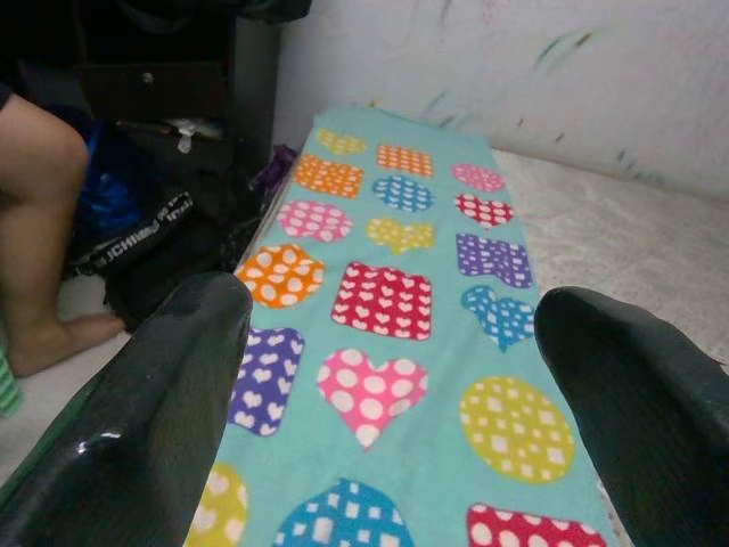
How far is pixel (406, 197) from me, looking through this camera? Answer in centimeters. Tell me briefly.

Around 89.4 centimeters.

Roughly how far is pixel (521, 237) from pixel (485, 353) in the actual scene? Answer in centimeters. Answer in a sentence.

My estimate is 35.6 centimeters.

How far from the camera would you say pixel (521, 237) is? Answer in centimeters. Tell me briefly.

Close to 87.6 centimeters.

Of pixel (373, 228) and pixel (164, 217), is the latter farther from the camera?

yes

Pixel (406, 197) to pixel (145, 120), how far? Answer in centimeters. Tell me briefly.

Just about 54.9 centimeters.

What's the depth to pixel (145, 120)? Answer in centimeters. Tell me briefly.

Maybe 92.4 centimeters.

How far does pixel (127, 262) lie from the point of view of this shot? Answer in centimeters. Tell me briefly.

Roughly 102.0 centimeters.

What's the camera's distance to pixel (485, 353)? Answer in centimeters. Tell me briefly.

Somewhere near 59.5 centimeters.

